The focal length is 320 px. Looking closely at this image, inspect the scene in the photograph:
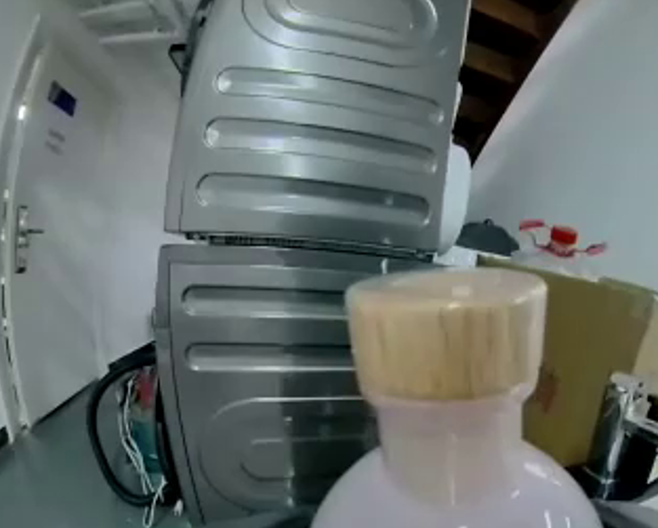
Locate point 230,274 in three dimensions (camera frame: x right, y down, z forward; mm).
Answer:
(-160, 14, 549)

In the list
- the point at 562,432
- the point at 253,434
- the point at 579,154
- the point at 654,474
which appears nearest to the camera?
the point at 654,474

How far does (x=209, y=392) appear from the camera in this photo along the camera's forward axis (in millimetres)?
544

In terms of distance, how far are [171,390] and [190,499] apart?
23.1 cm

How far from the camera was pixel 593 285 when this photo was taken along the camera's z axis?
40.9 centimetres

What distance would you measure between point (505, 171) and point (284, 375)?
180.7 centimetres

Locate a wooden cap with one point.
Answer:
(444,333)

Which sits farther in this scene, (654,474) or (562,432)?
(562,432)

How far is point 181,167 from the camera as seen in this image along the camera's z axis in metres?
0.543

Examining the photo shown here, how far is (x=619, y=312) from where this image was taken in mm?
350

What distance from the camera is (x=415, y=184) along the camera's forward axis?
1.842 ft

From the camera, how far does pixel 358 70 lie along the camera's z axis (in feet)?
1.825

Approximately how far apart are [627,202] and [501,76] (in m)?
0.989

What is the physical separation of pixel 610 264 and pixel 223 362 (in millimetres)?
1228

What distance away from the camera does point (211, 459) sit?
0.542 meters

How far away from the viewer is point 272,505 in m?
0.543

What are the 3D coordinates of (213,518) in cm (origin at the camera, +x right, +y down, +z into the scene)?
(-27.8, 48.1, 54.0)

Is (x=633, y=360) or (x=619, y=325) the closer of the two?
(x=633, y=360)
